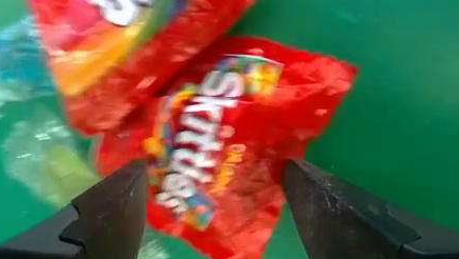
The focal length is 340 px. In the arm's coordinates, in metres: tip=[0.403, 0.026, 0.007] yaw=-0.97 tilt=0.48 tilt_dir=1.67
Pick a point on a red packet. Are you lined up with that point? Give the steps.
Red packet: pixel (222, 147)
Going straight down, the gripper lands at: (226, 177)
Error right in the image ≈ 0.002 m
Error up in the image ≈ 0.011 m
Image right, in the arm's axes = (cos(yaw), sin(yaw)) = (cos(-0.97), sin(-0.97)) = (0.565, -0.825)
Image up, in the arm's axes = (-sin(yaw), cos(yaw)) = (0.825, 0.565)
Move = error right × image right + error up × image up = 0.002 × (0.565, -0.825) + 0.011 × (0.825, 0.565) = (0.010, 0.005) m
New position = tip + move = (0.403, 0.026) + (0.010, 0.005) = (0.413, 0.031) m
Length of the move = √(0.010² + 0.005²) = 0.011 m
Lined up (within 0.02 m)? 0.011 < 0.02, so yes
